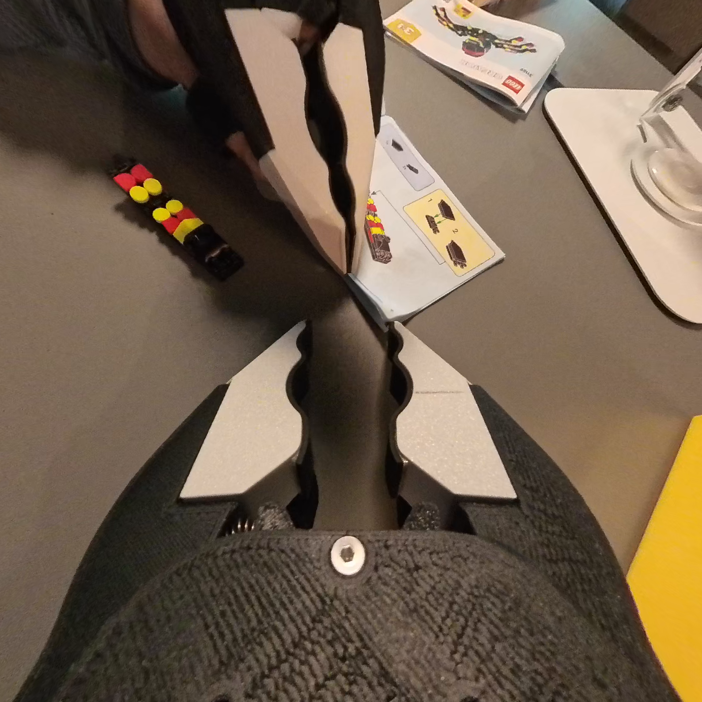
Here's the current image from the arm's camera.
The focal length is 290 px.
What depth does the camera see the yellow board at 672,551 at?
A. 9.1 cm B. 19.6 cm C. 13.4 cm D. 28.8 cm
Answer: C. 13.4 cm
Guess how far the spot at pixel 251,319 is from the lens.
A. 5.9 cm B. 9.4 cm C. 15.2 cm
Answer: C. 15.2 cm
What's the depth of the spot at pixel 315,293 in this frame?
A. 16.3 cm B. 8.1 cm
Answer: A. 16.3 cm
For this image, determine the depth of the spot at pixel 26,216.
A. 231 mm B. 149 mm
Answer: B. 149 mm
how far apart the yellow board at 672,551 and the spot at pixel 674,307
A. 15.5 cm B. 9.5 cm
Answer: A. 15.5 cm
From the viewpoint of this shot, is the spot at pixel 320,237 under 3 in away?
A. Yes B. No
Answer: B. No
